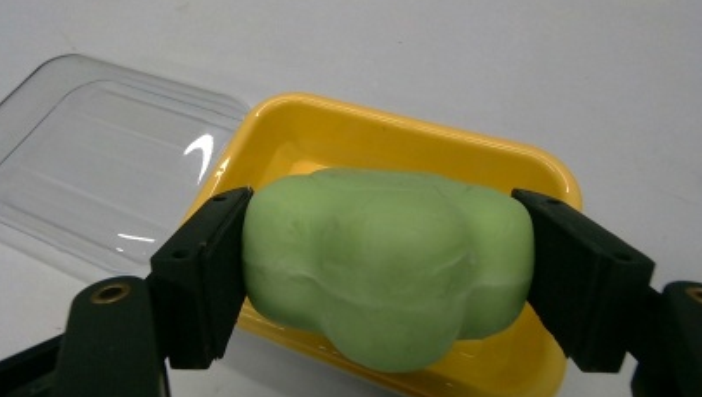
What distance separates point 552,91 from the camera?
197mm

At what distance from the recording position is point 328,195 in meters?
0.078

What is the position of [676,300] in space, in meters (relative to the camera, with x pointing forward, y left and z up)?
(0.062, -0.054, -0.017)

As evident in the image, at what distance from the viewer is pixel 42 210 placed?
0.180 metres

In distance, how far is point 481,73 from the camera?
20.5 centimetres

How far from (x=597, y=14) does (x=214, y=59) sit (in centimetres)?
22.8

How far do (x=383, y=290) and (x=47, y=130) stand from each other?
8.94 inches

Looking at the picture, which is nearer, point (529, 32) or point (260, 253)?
point (260, 253)

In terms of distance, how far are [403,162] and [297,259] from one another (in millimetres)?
94

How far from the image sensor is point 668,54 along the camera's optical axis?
0.671 feet

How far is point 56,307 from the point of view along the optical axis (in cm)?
15.7

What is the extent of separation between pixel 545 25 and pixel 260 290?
22.9 centimetres

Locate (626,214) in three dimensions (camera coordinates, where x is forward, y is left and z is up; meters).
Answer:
(0.162, -0.119, -0.007)

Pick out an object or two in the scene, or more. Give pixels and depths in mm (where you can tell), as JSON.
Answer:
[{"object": "green soap", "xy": [385, 260], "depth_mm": 65}, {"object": "clear lid", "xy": [111, 165]}, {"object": "yellow dish", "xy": [493, 169], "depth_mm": 145}]

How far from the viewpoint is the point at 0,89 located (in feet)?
0.725

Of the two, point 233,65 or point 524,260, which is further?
point 233,65

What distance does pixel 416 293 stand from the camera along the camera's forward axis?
0.212 ft

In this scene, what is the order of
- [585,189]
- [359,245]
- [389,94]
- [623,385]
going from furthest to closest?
[389,94], [585,189], [623,385], [359,245]
